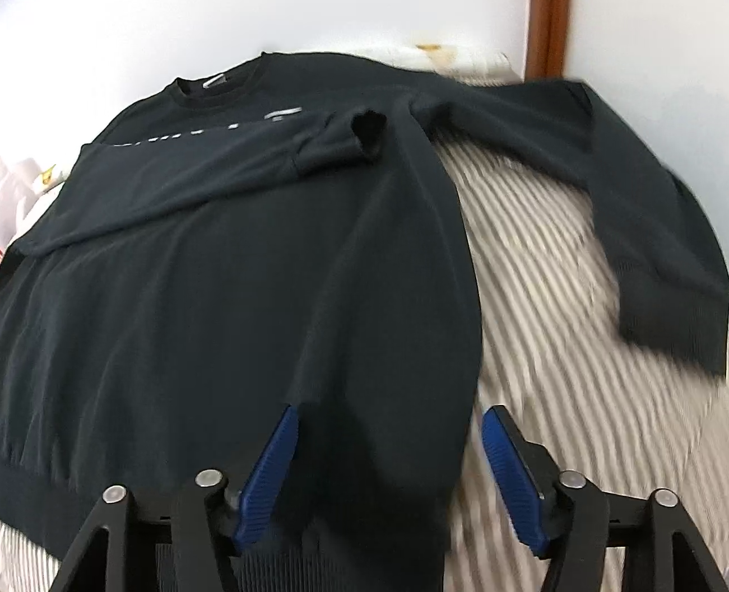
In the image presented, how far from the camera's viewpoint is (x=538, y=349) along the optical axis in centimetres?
15.3

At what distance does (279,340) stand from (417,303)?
0.238ft

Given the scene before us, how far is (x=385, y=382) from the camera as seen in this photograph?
0.149m

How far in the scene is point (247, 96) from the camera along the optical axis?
1.358ft

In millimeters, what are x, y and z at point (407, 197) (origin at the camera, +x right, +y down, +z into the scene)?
(27, -65, 221)

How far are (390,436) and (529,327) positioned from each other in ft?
0.296

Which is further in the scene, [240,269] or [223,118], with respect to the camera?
[223,118]

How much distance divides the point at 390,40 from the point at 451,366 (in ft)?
1.881

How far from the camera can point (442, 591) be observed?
3.54 inches

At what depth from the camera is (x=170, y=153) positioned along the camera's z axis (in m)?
0.333

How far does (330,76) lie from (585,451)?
50.6 cm

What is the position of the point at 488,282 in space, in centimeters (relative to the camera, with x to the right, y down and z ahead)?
(6.9, -0.8, 18.4)

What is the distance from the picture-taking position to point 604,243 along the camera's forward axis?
0.639ft

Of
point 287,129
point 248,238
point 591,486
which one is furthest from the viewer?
point 287,129

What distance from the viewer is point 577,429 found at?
4.86 inches

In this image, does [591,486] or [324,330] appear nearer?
[591,486]

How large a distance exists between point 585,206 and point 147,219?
1.197 ft

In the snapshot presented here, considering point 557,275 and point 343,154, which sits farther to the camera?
point 343,154

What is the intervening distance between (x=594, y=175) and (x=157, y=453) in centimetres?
35.6

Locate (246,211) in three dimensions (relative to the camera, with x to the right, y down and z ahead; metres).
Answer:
(-0.087, -0.062, 0.239)

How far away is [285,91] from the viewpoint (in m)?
0.412

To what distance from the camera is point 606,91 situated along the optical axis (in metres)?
0.382

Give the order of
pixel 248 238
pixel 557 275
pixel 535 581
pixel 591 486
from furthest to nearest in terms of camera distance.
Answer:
pixel 248 238 → pixel 557 275 → pixel 535 581 → pixel 591 486
